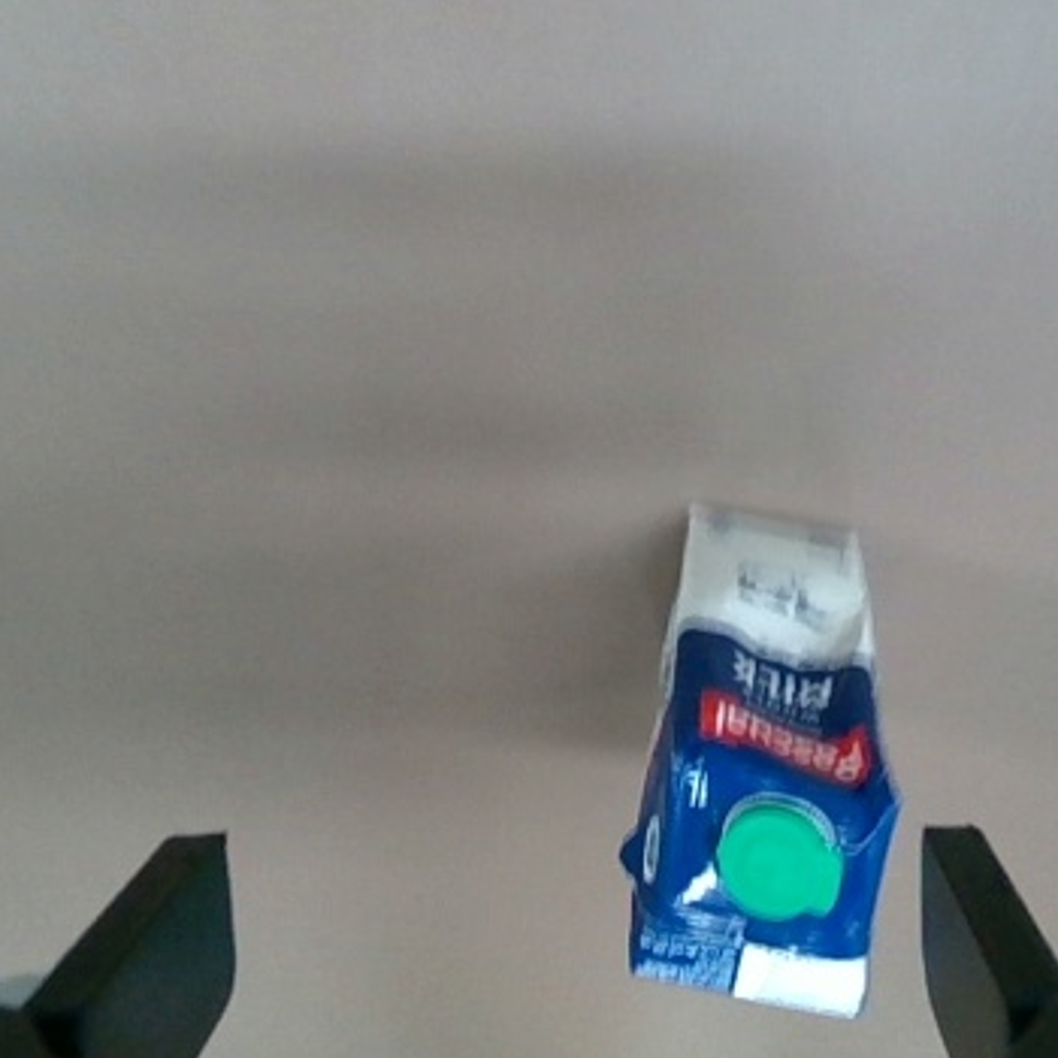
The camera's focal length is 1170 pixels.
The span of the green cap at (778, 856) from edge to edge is 4 cm.
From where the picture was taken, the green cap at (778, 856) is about 34 cm away.
